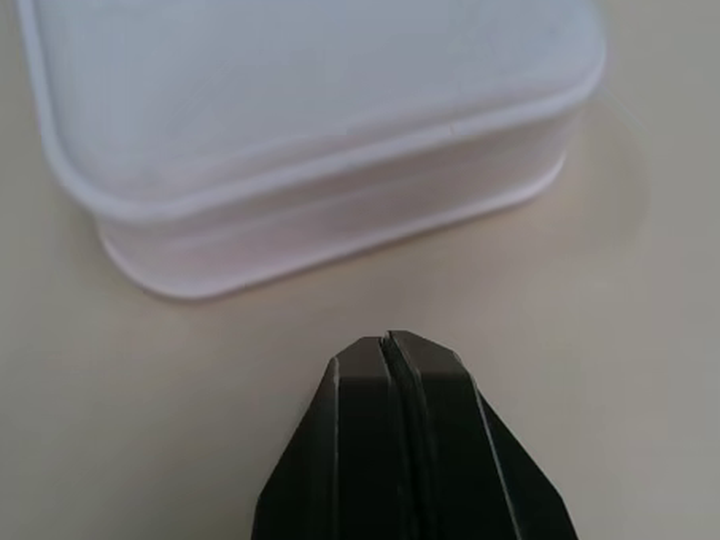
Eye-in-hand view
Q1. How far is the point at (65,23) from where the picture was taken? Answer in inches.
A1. Close to 4.4 inches.

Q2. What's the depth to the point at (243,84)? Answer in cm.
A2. That's 10.2 centimetres.

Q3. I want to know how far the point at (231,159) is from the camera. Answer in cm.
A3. The depth is 9.5 centimetres.

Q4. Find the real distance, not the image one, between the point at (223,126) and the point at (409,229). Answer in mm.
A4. Roughly 39 millimetres in a straight line.

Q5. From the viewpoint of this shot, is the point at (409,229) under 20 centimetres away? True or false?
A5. True.

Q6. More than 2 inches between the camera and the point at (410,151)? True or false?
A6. True.

